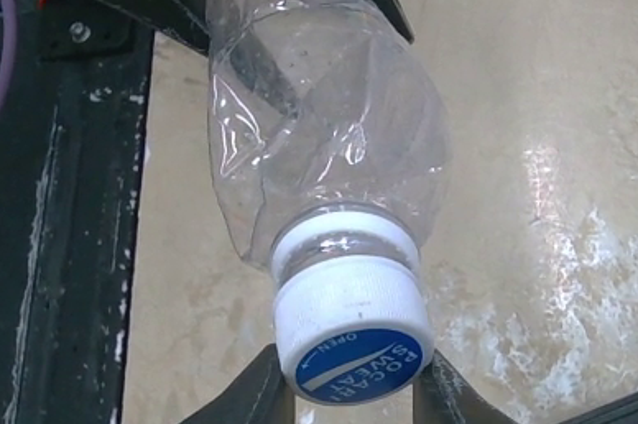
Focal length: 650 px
is the white cap located at (354, 334) farther than 2 inches from the gripper fingertips, measured straight-line?
Answer:
Nope.
The labelled bottle located at (328, 124) needs to end up where the white cap located at (354, 334) is; how far left/right, up/down and forward/back should it go by the camera's axes? Give it in inches.
Answer:
Right by 0.2 inches / down by 1.7 inches / back by 1.1 inches.
